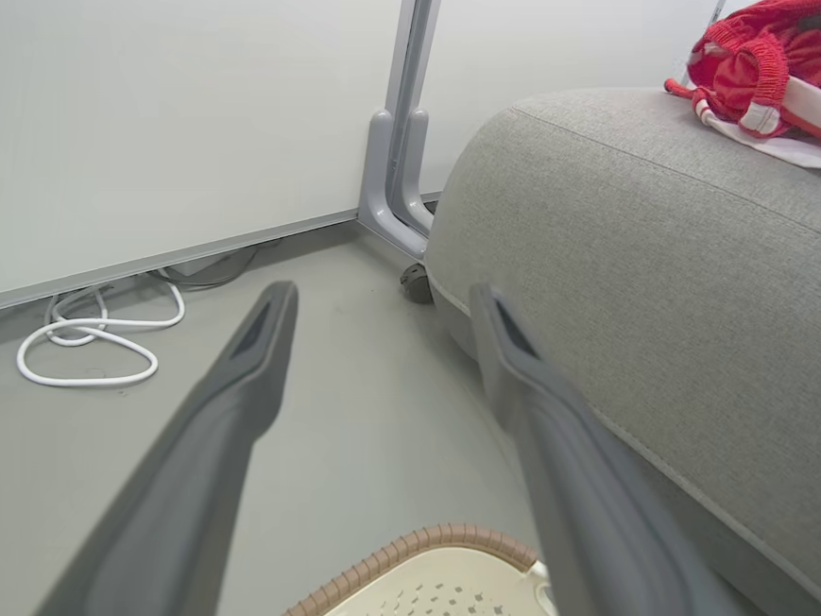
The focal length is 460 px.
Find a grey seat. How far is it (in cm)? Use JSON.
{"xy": [760, 305], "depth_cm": 30.2}
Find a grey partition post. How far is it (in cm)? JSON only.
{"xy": [394, 213], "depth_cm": 81.1}
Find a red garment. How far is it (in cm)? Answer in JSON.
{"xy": [755, 57], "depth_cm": 34.7}
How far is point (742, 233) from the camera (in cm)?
31.3
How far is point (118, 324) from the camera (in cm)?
56.9
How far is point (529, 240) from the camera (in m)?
0.430
